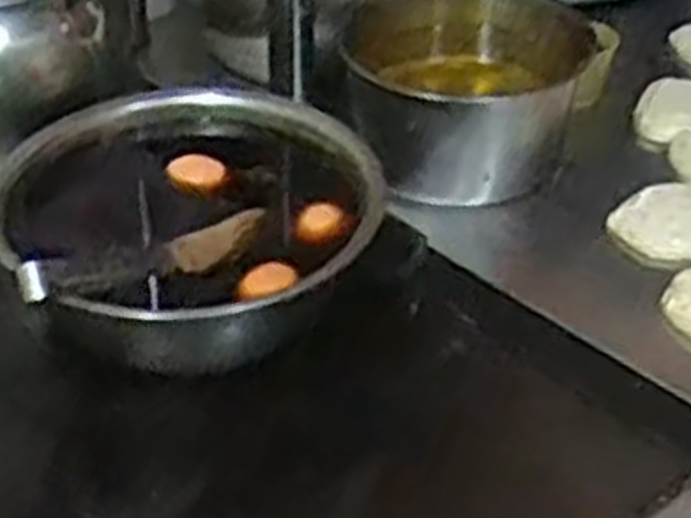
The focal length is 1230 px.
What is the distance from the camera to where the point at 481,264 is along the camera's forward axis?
973 millimetres

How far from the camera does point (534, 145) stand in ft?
3.250

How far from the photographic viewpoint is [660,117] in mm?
1103

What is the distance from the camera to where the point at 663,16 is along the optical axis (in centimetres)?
121.4

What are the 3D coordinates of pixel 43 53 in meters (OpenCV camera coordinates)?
(-0.239, -0.163, 0.961)

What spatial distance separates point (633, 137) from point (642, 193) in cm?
8.8

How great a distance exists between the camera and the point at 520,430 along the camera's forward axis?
2.774 feet

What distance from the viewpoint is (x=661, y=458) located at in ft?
2.709

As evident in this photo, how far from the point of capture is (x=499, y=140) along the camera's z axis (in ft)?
3.235

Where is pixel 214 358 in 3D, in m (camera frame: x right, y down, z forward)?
(-0.088, 0.066, 0.819)

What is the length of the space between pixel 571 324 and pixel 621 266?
0.078 m

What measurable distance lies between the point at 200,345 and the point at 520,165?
322 mm

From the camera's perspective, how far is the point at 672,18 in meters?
1.219

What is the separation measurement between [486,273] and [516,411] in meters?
0.153

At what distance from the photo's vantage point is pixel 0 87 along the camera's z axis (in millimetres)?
954

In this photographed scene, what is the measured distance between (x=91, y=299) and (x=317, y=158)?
232 mm

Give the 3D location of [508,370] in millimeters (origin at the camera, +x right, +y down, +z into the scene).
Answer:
(108, 76, 852)
